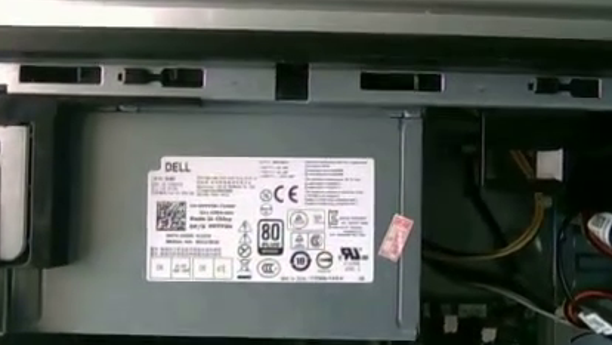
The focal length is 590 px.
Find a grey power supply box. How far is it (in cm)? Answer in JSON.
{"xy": [229, 221], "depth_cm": 20.0}
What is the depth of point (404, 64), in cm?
19.2
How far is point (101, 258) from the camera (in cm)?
19.9
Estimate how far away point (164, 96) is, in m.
0.19
